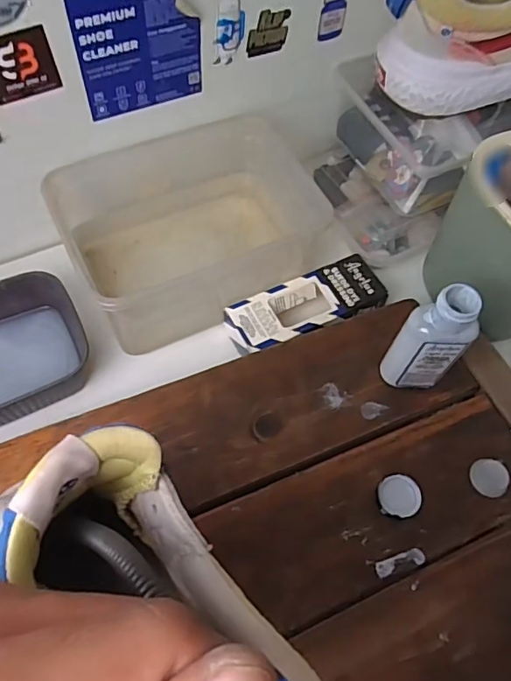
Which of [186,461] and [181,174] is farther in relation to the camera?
[181,174]

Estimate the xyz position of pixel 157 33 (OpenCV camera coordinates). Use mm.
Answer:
(-75, -236, 409)

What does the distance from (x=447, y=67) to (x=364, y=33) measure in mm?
105

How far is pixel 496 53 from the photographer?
43.8 centimetres

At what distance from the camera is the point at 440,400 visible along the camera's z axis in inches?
16.59

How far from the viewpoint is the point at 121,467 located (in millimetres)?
207

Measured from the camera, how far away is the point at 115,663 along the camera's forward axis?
0.105 meters

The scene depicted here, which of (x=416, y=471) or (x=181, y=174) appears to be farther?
(x=181, y=174)

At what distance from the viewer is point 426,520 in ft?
1.227

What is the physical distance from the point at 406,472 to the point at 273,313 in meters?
0.170

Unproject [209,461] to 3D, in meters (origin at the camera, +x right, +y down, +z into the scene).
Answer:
(-0.033, 0.087, 0.383)

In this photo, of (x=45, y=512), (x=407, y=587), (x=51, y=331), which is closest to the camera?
(x=45, y=512)

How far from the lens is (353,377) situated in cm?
42.4

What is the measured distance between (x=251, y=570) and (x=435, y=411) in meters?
0.186

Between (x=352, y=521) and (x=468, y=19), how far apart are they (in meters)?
0.392

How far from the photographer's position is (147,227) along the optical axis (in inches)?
20.50

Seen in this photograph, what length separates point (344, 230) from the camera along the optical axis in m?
0.519

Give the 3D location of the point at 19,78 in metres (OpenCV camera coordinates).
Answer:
(-0.171, -0.190, 0.385)

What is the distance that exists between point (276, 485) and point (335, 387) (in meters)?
0.091

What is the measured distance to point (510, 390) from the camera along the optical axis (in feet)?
1.410

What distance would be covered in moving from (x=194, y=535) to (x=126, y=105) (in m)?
0.377

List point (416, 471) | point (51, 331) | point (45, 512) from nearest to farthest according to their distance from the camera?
point (45, 512) → point (416, 471) → point (51, 331)

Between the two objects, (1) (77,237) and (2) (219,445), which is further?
(1) (77,237)
